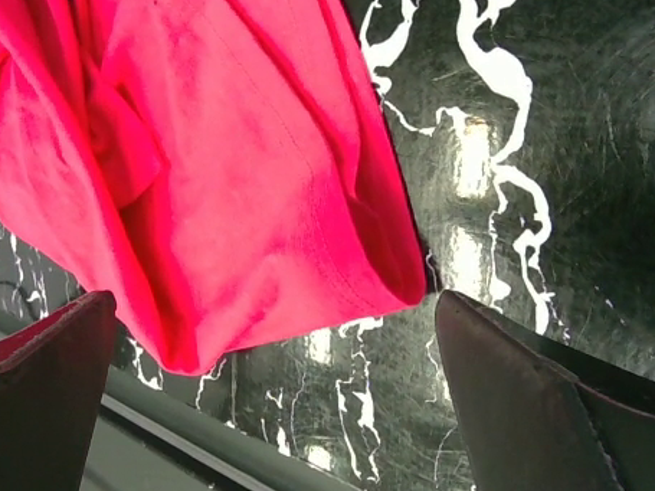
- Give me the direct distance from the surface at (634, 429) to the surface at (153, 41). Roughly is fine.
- ~250 mm
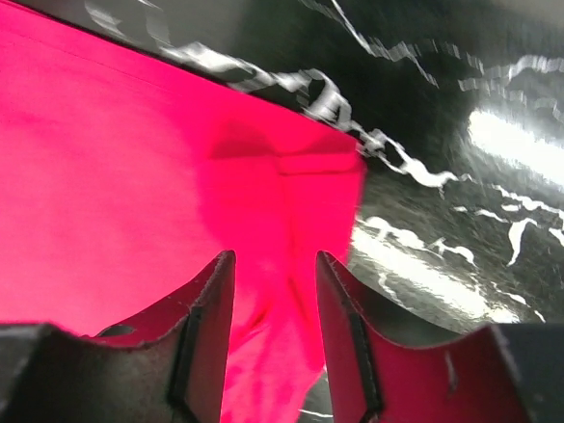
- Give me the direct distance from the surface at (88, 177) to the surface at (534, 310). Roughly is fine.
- ~270 mm
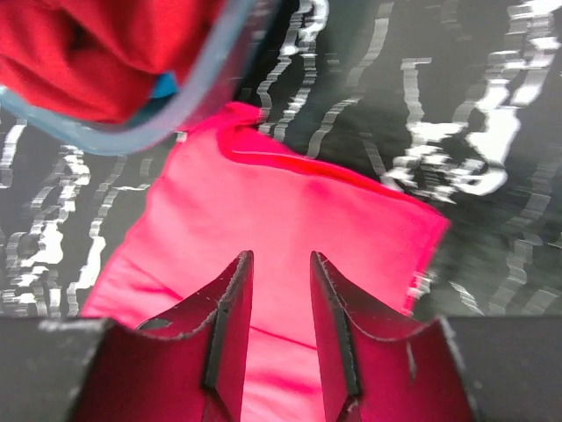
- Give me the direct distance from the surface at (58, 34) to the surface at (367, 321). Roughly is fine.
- ~206 mm
